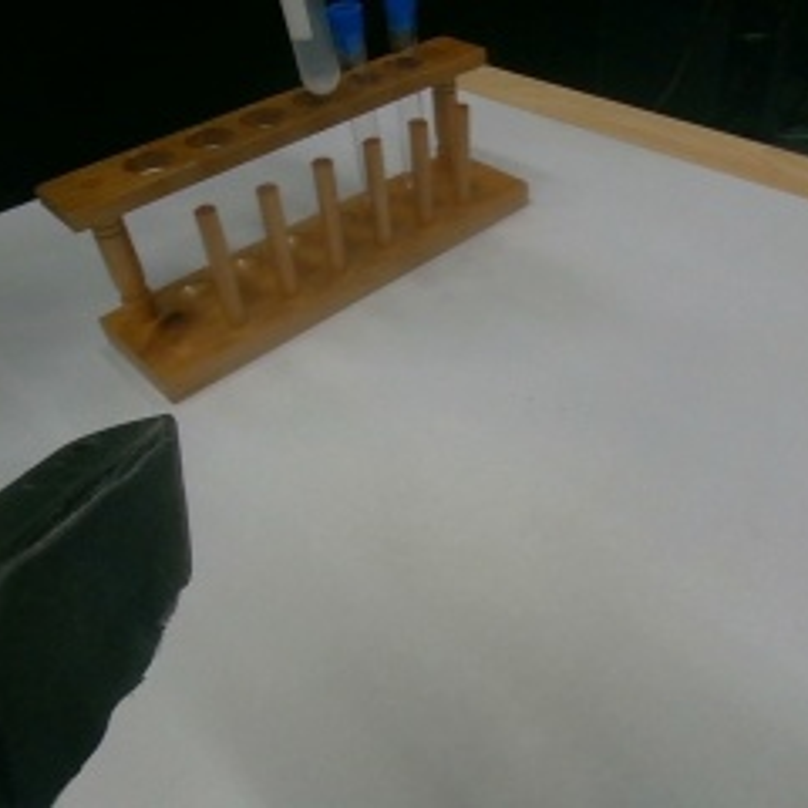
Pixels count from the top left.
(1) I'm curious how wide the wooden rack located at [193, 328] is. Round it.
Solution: 10 centimeters
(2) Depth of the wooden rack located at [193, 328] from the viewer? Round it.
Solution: 34 centimeters
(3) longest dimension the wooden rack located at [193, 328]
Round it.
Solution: 20 centimeters
